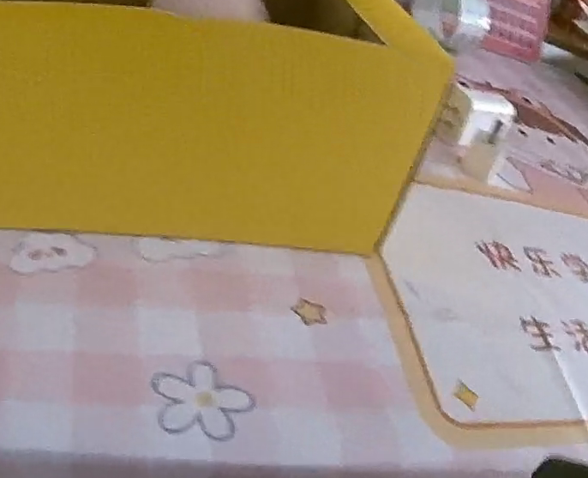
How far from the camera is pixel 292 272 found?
0.323 meters

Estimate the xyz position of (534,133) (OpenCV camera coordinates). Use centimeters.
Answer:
(23.5, -10.9, 58.9)

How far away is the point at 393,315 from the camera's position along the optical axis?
0.322 meters

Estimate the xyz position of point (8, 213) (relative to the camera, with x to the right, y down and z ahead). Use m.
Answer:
(-0.134, -0.016, 0.284)

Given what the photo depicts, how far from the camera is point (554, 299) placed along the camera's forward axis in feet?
1.255

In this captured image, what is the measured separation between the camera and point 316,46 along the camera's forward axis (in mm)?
262

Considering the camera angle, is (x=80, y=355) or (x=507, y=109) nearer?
(x=80, y=355)

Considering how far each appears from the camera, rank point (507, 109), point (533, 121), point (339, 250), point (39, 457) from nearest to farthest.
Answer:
point (39, 457) < point (339, 250) < point (507, 109) < point (533, 121)

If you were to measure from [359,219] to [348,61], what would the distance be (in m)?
0.092

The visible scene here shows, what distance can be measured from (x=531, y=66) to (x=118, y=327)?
701mm

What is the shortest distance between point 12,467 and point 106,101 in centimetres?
15.3

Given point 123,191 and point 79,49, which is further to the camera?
point 123,191

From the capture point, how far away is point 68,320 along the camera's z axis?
0.259 m

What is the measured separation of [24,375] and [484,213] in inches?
12.58

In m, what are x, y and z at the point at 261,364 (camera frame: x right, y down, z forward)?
(-0.013, 0.053, 0.271)

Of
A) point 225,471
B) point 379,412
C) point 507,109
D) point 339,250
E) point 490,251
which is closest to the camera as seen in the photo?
point 225,471

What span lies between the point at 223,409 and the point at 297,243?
0.114 metres

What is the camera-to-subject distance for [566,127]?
641 mm

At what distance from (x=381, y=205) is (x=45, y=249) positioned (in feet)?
0.553

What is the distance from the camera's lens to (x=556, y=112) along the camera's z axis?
67.0cm

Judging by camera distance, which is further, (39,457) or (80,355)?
(80,355)

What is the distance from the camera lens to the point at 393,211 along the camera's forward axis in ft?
1.093

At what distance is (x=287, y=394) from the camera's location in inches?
10.36
